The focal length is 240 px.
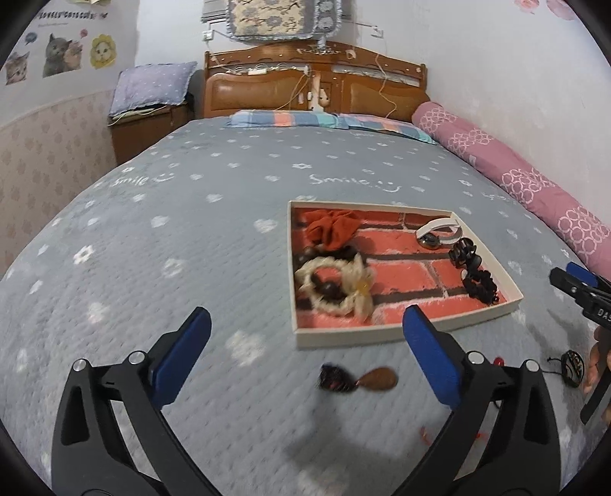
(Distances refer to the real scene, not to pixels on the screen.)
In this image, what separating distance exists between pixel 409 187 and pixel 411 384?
53.3 cm

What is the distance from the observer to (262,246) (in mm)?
340

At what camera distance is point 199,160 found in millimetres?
663

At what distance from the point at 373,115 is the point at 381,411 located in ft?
5.879

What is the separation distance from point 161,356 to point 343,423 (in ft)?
0.540

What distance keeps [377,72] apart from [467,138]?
3.088 feet

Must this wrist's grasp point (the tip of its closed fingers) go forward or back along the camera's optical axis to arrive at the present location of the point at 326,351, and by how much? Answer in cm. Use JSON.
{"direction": "forward", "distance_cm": 8.3}

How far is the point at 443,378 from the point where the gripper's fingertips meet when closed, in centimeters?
8.4

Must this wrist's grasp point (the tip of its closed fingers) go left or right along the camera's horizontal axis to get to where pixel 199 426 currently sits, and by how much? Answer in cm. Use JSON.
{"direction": "left", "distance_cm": 8.8}

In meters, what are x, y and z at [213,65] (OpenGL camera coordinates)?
(-0.709, 1.369, -1.338)

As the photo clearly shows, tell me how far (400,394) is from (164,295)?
11.05 inches

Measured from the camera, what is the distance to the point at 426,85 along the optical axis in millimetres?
1490

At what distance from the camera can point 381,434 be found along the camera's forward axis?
14.3cm

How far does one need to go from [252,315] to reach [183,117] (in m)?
1.702

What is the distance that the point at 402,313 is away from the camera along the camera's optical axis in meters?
0.251

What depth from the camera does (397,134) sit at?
4.149ft

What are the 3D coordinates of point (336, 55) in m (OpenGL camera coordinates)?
(0.238, 1.432, -1.376)

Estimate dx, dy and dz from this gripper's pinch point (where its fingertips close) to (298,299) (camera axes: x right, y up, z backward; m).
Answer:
(-0.007, -0.029, -0.131)

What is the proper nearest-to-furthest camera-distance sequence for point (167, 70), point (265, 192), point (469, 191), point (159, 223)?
point (159, 223) < point (265, 192) < point (469, 191) < point (167, 70)

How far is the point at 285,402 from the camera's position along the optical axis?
0.169 m

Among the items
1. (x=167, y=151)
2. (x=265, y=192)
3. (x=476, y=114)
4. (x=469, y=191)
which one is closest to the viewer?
(x=265, y=192)

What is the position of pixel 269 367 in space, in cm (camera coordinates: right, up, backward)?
(-3.3, -11.5, -19.5)

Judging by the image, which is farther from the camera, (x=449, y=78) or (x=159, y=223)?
(x=449, y=78)

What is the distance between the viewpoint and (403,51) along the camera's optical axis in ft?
4.417

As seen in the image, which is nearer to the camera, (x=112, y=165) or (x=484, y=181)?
(x=484, y=181)

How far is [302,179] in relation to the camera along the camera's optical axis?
56.5cm

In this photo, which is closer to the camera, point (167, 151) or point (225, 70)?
point (167, 151)
